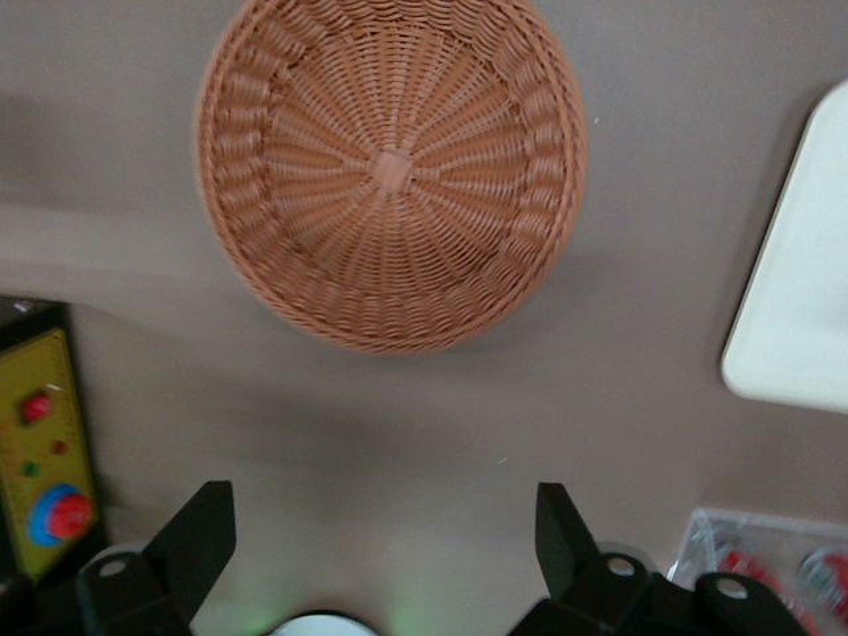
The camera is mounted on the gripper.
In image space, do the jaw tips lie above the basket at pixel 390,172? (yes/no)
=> no
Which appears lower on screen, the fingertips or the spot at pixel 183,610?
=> the spot at pixel 183,610
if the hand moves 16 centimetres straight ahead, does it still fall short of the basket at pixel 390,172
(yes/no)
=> yes
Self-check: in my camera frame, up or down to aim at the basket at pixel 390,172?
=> up
